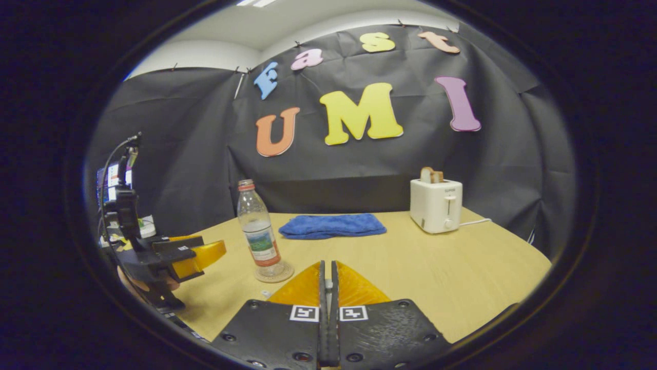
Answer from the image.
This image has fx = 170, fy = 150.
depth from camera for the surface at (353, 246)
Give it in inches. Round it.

Somewhere near 18 in.

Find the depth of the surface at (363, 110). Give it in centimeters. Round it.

Depth: 66 cm.

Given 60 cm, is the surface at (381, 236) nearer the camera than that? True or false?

true

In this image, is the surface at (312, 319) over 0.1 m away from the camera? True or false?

false

